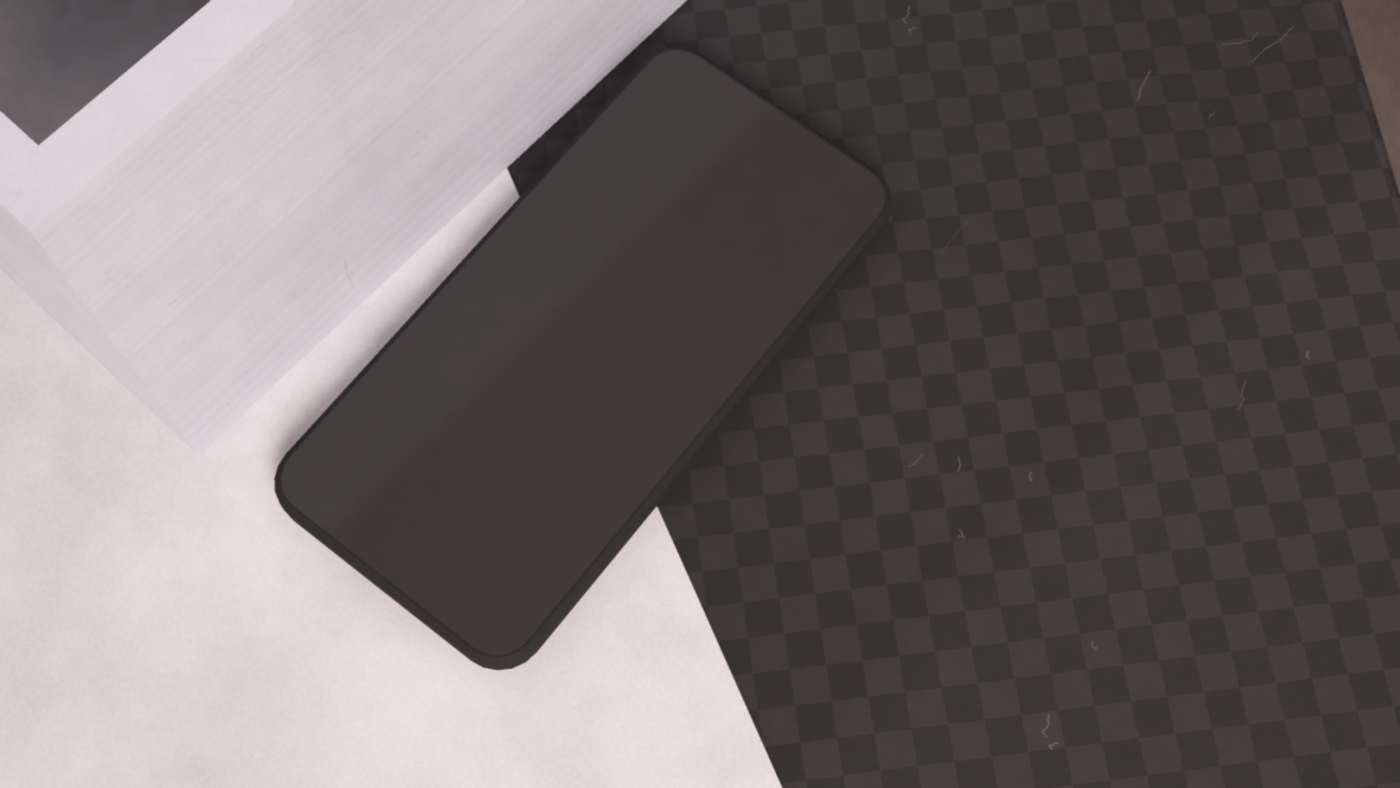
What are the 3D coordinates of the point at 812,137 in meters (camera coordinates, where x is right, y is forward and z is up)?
(0.029, 0.460, 0.065)

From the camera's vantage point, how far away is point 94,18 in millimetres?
477

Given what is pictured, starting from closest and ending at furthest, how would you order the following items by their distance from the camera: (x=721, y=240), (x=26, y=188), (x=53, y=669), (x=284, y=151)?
(x=26, y=188)
(x=284, y=151)
(x=53, y=669)
(x=721, y=240)

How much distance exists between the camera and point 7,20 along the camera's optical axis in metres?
0.477

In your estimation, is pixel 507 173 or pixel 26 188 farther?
pixel 507 173

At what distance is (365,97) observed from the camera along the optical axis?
386 mm

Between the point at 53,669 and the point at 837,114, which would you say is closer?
the point at 53,669

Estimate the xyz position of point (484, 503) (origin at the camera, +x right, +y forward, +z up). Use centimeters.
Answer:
(-5.0, 42.3, -2.6)

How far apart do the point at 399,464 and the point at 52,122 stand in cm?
13.5

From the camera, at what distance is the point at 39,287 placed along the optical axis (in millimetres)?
406

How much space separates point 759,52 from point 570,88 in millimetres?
53

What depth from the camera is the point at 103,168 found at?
0.329 meters

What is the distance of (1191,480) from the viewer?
1.431 ft

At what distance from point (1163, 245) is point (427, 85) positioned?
7.47 inches

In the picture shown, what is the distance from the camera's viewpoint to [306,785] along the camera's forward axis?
16.03 inches

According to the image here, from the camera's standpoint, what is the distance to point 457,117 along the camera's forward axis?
16.74 inches

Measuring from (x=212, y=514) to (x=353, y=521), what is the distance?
3.6 centimetres

